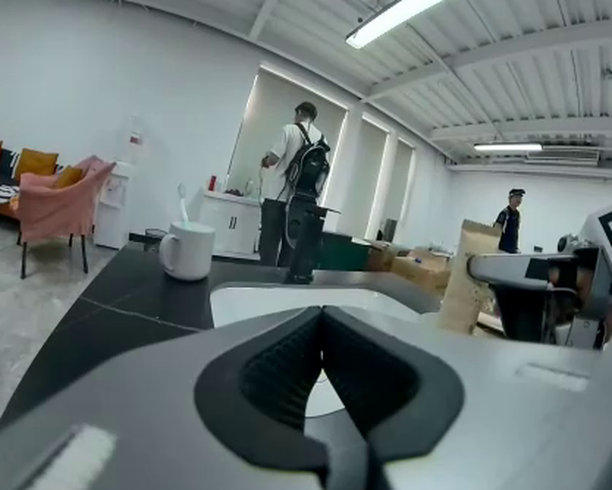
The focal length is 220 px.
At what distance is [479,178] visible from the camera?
378.8 centimetres

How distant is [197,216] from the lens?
246.9 centimetres

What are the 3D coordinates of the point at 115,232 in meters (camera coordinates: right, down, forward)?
(-1.866, -0.039, 1.834)

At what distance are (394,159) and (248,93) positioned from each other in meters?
2.73

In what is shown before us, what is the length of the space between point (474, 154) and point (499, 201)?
3.782ft

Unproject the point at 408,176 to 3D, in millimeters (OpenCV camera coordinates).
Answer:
(2092, -1337, 4066)

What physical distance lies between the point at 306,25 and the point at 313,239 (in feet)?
8.88

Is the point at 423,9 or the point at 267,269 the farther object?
the point at 423,9

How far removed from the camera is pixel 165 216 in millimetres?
2301

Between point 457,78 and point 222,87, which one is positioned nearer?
point 457,78

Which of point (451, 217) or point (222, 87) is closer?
point (222, 87)

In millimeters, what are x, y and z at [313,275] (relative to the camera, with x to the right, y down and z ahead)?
(18, 78, 580)

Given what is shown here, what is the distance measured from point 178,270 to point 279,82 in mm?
3043

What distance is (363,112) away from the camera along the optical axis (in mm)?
3099

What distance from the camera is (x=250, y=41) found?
206.7 centimetres

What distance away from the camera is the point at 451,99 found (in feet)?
7.88

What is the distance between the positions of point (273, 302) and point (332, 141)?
325.6cm

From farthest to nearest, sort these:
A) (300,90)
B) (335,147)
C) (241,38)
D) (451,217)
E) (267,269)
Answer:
(451,217) → (335,147) → (300,90) → (241,38) → (267,269)

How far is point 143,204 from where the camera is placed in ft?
7.04

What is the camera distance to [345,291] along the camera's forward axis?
52.7 centimetres

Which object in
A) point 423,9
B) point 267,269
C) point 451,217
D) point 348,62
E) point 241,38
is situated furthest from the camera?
point 451,217

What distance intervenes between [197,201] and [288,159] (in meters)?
1.34

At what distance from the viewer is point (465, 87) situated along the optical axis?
178.9 cm
